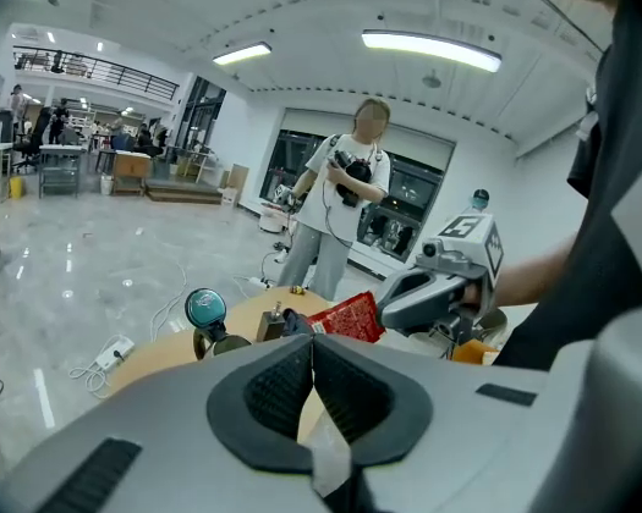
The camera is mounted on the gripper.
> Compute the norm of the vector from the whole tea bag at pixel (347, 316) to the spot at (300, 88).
15.2 feet
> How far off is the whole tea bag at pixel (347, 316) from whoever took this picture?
0.5 feet
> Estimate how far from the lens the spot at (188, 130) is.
14.1 feet
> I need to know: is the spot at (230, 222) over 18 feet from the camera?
no
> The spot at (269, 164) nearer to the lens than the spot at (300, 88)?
no
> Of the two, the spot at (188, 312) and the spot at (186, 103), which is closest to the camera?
the spot at (188, 312)
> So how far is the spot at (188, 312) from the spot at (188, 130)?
22.7 feet
